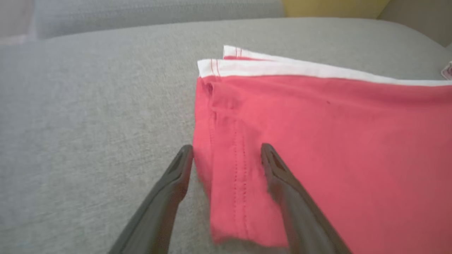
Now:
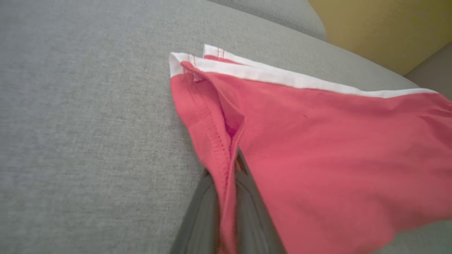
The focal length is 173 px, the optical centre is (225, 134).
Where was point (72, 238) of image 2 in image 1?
out of view
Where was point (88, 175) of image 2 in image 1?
out of view
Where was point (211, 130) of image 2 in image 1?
moved
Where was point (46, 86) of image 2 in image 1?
out of view
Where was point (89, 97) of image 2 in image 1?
out of view
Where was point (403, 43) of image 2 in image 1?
out of view
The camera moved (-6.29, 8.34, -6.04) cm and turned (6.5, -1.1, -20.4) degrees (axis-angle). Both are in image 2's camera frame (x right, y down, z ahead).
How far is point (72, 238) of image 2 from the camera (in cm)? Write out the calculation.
In image 1: out of view, so can't triangulate
Estimated depth ≈ 7.5 cm
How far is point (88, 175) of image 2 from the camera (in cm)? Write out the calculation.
In image 1: out of view, so can't triangulate
Estimated depth ≈ 8.8 cm
